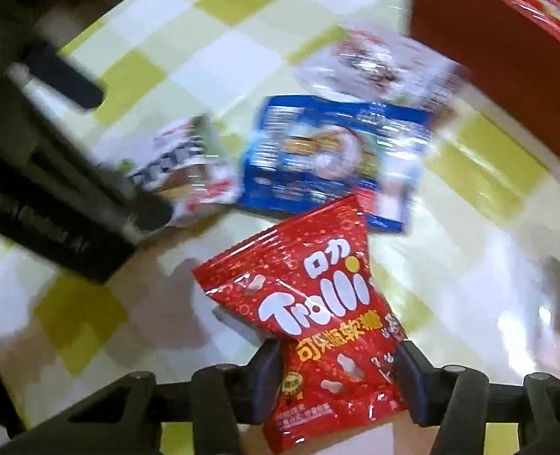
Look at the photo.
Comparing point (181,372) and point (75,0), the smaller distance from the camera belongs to point (181,372).
